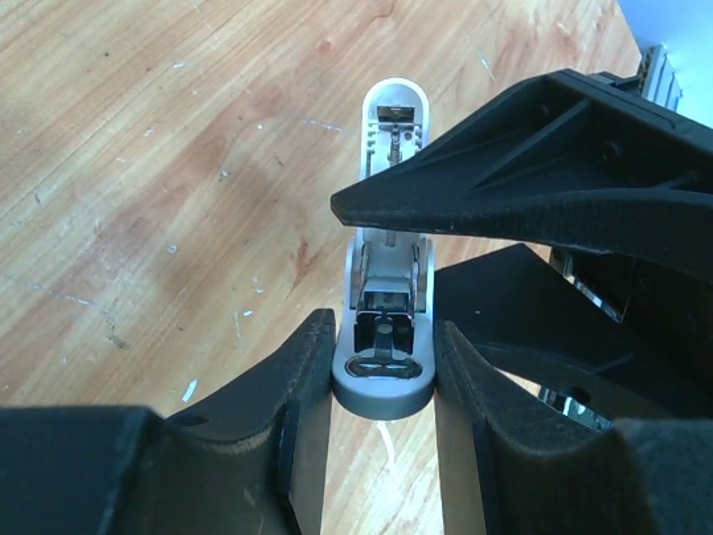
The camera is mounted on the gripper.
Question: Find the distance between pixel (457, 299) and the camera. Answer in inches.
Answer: Its depth is about 6.9 in.

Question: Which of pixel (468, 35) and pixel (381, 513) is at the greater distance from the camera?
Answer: pixel (468, 35)

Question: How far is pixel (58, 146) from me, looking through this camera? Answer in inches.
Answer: Roughly 7.1 in.

